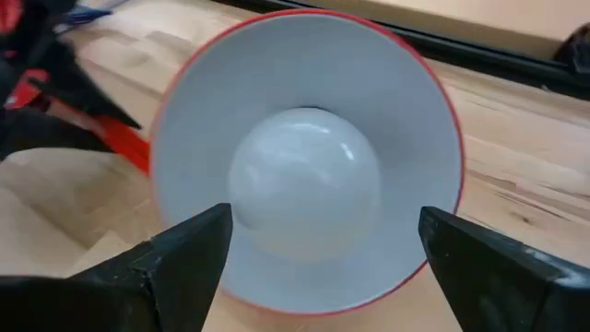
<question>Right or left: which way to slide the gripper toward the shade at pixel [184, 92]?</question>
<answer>left</answer>
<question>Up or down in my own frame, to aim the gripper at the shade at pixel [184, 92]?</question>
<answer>up</answer>
